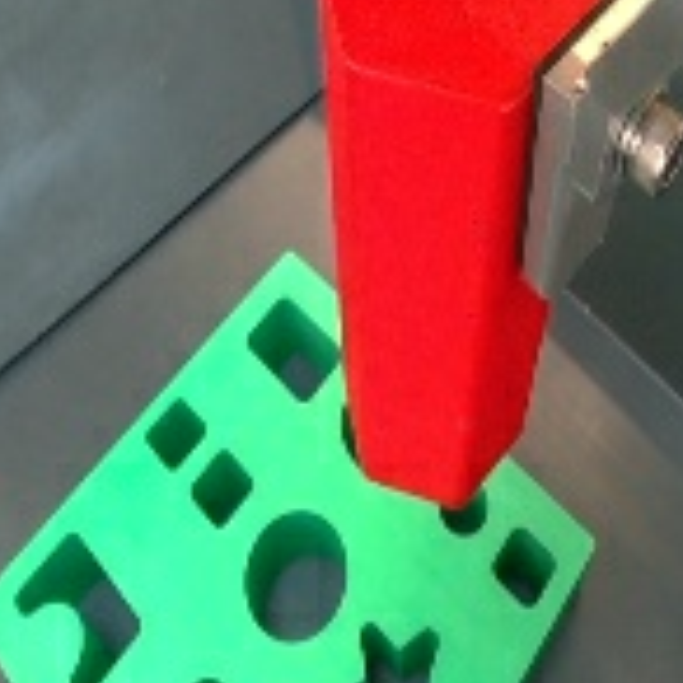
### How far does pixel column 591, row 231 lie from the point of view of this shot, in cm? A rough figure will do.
About 12 centimeters.

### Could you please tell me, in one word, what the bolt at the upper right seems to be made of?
Metal

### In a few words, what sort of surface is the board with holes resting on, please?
A flat grey surface

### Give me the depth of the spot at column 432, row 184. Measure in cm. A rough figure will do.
Looks like 12 centimeters.

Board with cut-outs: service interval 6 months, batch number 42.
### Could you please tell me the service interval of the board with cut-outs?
The board's service interval is 6 months.

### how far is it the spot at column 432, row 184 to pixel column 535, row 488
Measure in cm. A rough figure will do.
~29 centimeters

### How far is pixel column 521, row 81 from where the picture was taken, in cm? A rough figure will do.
The depth is 11 centimeters.

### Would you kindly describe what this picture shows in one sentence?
A red, angular part beside a metal bracket extends down over a green board with cut-outs of various shapes, which lies on a grey surface.

